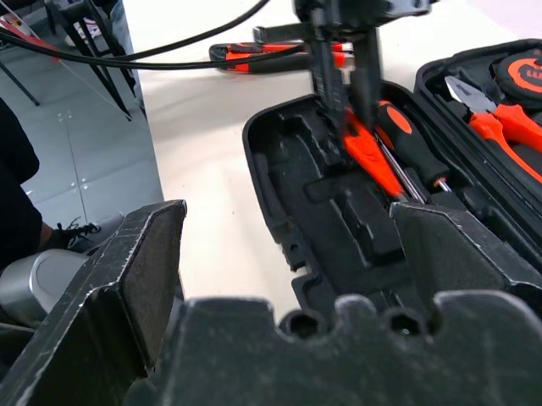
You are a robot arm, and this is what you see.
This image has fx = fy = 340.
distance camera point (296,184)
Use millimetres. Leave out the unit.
242
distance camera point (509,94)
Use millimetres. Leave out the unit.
255
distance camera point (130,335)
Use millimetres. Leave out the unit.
62
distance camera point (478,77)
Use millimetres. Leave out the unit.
269
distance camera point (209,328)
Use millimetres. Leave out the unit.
49
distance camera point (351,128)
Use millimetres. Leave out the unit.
236
